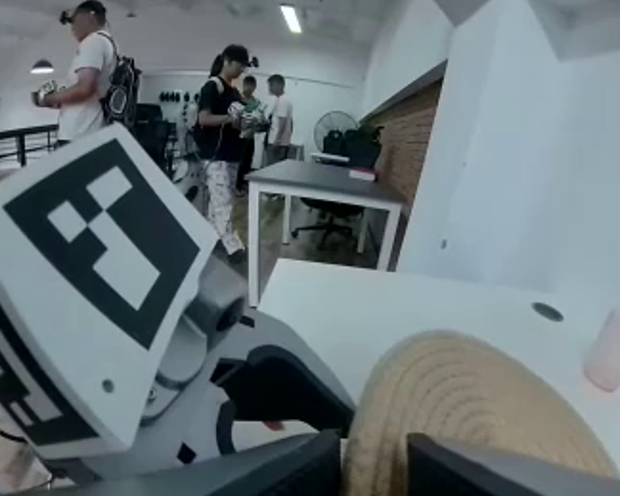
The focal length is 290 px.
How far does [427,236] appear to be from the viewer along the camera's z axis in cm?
88.3

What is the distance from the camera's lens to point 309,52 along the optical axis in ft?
16.713

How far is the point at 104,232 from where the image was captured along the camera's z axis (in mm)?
78

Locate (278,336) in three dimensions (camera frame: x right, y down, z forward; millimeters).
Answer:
(-19, 50, 163)

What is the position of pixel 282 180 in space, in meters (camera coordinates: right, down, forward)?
(-0.138, -0.326, 1.428)

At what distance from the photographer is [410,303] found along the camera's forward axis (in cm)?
41.1

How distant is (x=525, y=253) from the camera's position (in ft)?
2.005

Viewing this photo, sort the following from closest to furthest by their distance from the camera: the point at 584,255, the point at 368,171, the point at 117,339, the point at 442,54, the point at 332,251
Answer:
the point at 117,339
the point at 584,255
the point at 442,54
the point at 368,171
the point at 332,251

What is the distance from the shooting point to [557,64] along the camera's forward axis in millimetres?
521

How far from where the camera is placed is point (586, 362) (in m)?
0.263

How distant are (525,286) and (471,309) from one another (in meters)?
0.328

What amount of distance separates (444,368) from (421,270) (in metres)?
0.809

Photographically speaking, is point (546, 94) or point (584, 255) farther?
point (546, 94)

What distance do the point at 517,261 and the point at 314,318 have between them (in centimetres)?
60.8

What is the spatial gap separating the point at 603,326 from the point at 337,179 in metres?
1.550

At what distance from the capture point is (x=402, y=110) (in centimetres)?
240.8

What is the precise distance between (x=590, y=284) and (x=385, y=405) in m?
0.572

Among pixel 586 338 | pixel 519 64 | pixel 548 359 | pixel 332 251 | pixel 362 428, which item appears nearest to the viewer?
pixel 362 428

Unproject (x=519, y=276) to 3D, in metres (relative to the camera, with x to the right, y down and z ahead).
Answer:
(0.538, 0.062, 0.619)

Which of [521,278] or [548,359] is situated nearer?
[548,359]

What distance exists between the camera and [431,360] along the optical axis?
0.426 feet

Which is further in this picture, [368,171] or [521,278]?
[368,171]

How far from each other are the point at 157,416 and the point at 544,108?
0.911 meters
